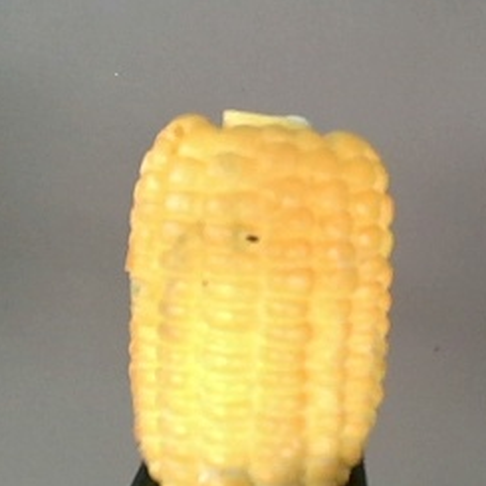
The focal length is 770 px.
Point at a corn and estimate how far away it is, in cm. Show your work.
Position in the image: (258, 223)
Edge pixels: (133, 395), (379, 395)
Size in pixels = 379 − 133 = 246 px
Actual size ≈ 4.1 cm
Distance = focal length × actual size ÷ size in pixels = 770 × 4.1 ÷ 246 = 12.8 cm
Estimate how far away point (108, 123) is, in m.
0.497
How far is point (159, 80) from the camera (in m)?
0.486
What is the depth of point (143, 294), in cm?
12.5
